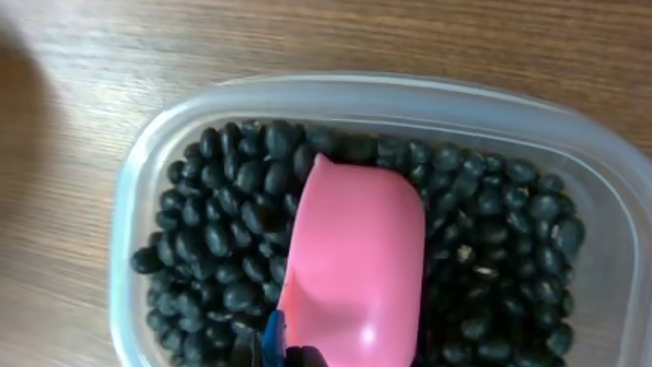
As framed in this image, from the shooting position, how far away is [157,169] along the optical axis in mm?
157

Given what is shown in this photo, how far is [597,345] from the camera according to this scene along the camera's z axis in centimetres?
19.5

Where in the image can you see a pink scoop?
(356,276)

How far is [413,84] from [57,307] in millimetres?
225

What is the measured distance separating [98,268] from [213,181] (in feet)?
0.411

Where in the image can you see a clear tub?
(404,94)

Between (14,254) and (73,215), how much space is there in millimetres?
48

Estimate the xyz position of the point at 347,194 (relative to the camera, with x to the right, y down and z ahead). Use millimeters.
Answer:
(6, 3, 144)

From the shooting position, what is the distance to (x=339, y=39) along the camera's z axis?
0.208 m

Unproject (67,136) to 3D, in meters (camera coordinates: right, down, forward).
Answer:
(-0.134, -0.025, 0.241)

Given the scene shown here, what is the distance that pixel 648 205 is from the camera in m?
0.125

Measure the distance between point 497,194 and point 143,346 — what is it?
4.99 inches

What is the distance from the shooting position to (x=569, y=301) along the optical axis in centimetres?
16.4

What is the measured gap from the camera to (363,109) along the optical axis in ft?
0.448

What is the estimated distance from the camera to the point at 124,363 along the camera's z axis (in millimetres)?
156

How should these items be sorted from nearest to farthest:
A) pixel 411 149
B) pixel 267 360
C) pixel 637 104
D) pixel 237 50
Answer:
pixel 267 360
pixel 411 149
pixel 637 104
pixel 237 50

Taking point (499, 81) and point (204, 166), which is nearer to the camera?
point (204, 166)

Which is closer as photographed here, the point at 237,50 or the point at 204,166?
the point at 204,166

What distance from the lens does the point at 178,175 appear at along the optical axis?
0.527 ft
